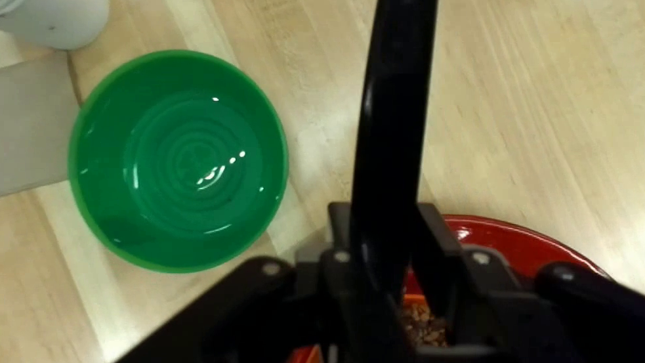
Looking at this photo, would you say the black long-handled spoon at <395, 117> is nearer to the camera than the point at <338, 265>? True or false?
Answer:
False
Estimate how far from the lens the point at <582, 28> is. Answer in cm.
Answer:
30.5 cm
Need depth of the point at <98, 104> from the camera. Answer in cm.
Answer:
26.0 cm
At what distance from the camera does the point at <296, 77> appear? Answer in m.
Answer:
0.309 m
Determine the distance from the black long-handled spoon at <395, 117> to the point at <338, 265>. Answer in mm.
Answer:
54 mm
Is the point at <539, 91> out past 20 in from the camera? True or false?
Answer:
False
